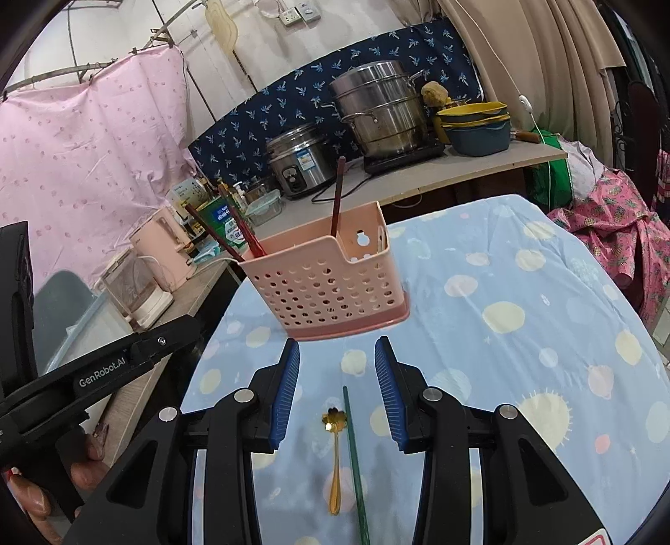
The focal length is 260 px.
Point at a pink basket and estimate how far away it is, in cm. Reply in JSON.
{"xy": [324, 286], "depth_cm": 31.1}
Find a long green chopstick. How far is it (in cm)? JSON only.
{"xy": [350, 422], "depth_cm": 24.8}
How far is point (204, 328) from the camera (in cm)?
73.5
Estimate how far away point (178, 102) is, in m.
0.927
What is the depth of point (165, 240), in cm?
68.6
